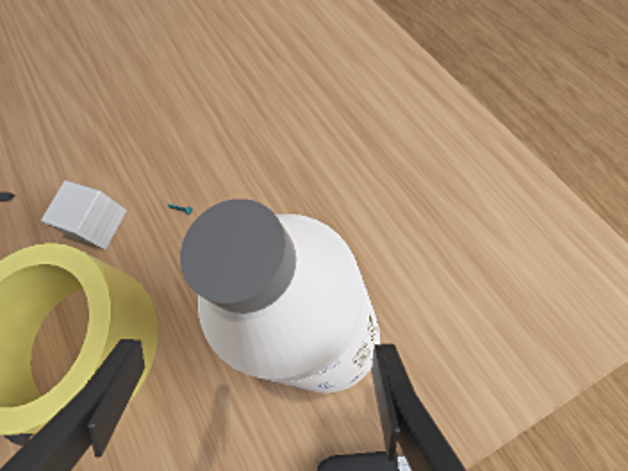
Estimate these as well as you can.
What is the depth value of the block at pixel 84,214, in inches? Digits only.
11.1
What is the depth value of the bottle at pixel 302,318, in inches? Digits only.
5.4
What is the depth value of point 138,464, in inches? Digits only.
9.8
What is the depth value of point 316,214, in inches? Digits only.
11.2
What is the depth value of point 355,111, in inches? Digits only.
12.1
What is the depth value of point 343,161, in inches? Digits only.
11.6
